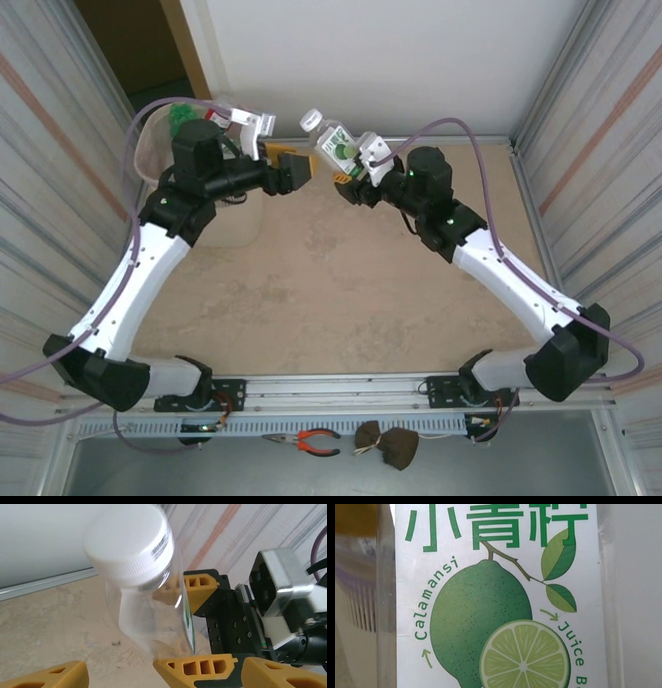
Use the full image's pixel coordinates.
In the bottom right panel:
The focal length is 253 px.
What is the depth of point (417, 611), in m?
0.06
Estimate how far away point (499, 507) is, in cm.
6.4
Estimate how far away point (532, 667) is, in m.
0.06
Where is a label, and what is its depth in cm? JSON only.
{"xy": [499, 622], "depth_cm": 6.2}
